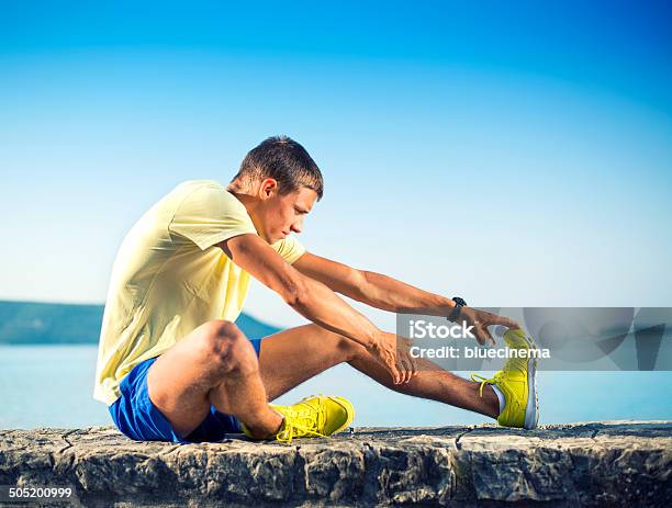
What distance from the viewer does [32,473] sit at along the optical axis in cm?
210

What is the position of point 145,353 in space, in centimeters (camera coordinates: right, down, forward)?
(-54, 28, 216)

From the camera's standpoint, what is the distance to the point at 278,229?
240 cm

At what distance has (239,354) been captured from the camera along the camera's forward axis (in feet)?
6.43

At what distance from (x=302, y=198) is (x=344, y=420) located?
2.29 feet

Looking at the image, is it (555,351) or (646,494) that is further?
(555,351)

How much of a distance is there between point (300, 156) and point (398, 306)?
654 mm

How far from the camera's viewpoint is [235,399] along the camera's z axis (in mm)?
2047

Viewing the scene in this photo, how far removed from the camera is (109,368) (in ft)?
7.23

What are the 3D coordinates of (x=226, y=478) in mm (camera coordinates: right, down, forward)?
(-285, 588, 2006)

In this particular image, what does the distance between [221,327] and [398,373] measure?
51 cm

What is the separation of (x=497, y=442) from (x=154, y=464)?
915 mm

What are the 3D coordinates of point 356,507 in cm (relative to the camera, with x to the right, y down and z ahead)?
(5, 66, 200)

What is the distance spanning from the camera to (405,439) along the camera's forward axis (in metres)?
2.15

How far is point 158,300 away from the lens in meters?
2.19

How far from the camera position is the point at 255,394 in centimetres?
205

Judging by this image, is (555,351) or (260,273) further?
(555,351)

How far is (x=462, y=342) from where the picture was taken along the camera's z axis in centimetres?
264

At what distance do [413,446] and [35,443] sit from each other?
1081 millimetres

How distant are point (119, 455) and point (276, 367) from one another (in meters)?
0.53
